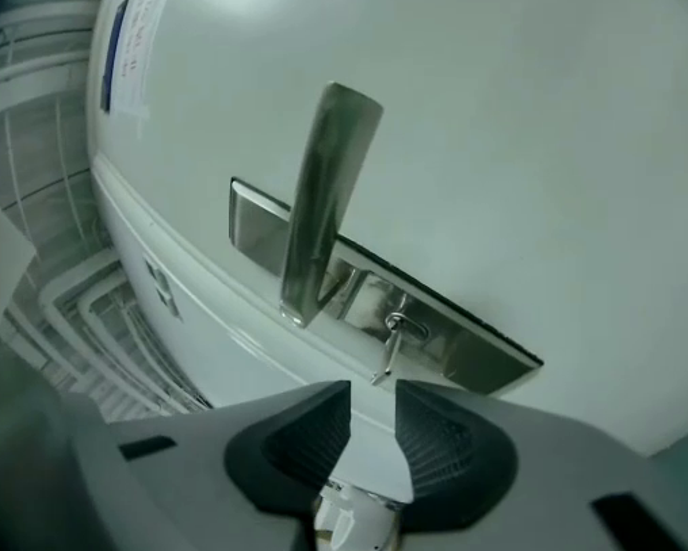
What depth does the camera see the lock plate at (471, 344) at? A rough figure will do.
16 centimetres

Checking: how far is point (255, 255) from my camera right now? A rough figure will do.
23 centimetres

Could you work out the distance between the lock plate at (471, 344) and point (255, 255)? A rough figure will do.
25 centimetres

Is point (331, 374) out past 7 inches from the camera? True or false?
true

